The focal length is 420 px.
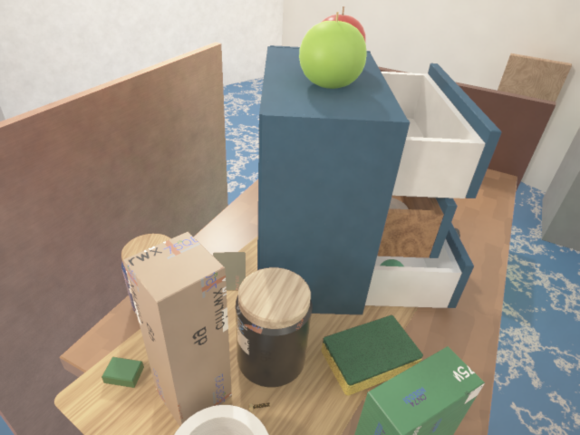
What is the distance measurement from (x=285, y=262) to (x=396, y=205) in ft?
0.633

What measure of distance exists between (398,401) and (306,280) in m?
0.262

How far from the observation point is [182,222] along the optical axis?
1.259 meters

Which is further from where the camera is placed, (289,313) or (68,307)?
(68,307)

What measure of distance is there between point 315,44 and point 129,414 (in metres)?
0.462

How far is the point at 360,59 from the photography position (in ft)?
1.498

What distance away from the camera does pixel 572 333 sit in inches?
69.31

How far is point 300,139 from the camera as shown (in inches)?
17.20

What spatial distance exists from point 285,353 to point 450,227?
1.070 ft

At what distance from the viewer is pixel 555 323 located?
1.795m

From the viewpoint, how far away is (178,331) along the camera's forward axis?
1.209 feet

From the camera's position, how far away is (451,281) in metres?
0.585

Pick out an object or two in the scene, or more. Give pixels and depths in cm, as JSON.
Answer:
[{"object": "sponge", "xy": [370, 353], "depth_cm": 52.2}, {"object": "jar", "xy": [272, 326], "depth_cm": 44.0}, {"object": "box", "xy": [183, 323], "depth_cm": 36.8}, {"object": "block", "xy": [122, 372], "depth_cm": 49.8}]

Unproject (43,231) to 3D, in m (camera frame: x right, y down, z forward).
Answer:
(-0.488, 0.028, 0.827)

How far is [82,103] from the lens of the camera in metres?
0.815

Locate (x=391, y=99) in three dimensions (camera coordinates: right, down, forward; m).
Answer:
(0.116, -0.135, 0.477)

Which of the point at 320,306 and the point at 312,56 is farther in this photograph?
the point at 320,306

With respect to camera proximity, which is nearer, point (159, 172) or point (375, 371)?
point (375, 371)
